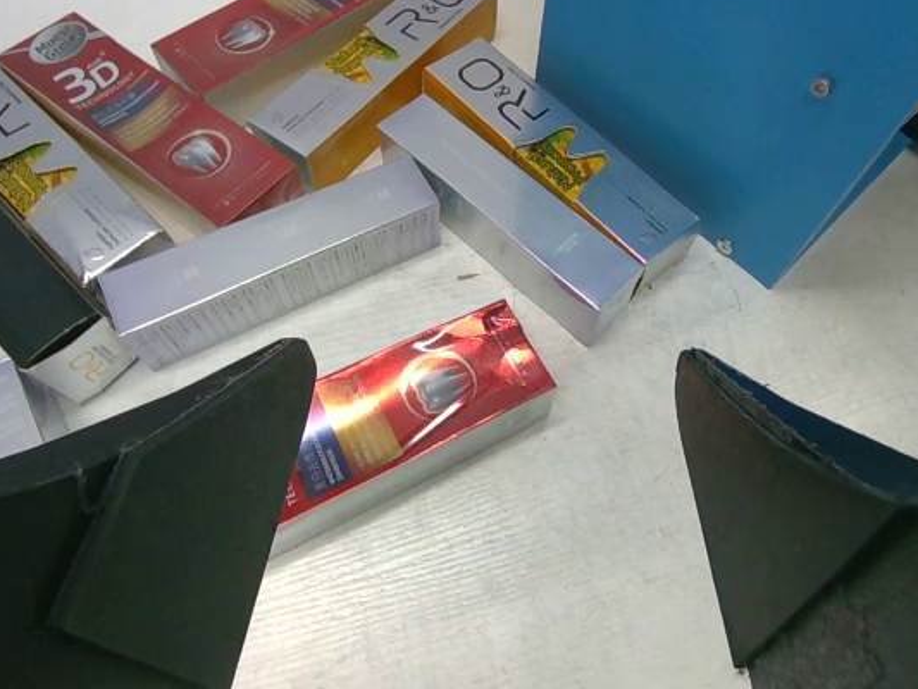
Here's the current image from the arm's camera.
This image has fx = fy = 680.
To get to the spot where the red box @ (x=117, y=104) is, the silver toothpaste box @ (x=198, y=293) should go, by the camera's axes, 77mm to the left, 108mm up and 62mm forward.
the way the red-and-silver box @ (x=236, y=55) has to move sideways to be horizontally centred in the shot: right.
The answer for where the silver toothpaste box @ (x=198, y=293) is vertically in the image relative to the red-and-silver box @ (x=236, y=55) is down.
